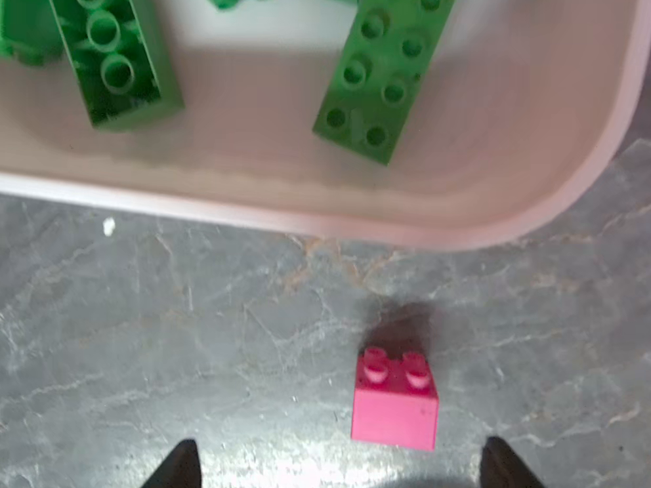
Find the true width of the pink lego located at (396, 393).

31 mm

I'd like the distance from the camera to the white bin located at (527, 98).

169 mm

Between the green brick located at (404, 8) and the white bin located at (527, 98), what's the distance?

57 mm

